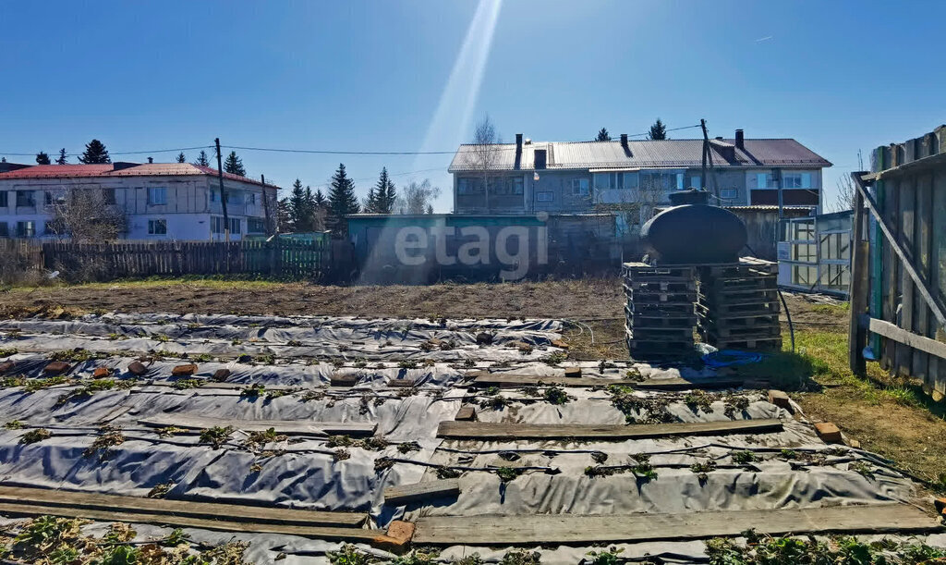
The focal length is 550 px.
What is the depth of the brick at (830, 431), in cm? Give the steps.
Endpoints: (815, 432), (841, 432)
Actual size ≈ 21.3 cm
Apparent size = 841 - 815 = 26 px
Depth = focal length * actual size / apparent size = 550 * 21.3 / 26 = 450.6 cm
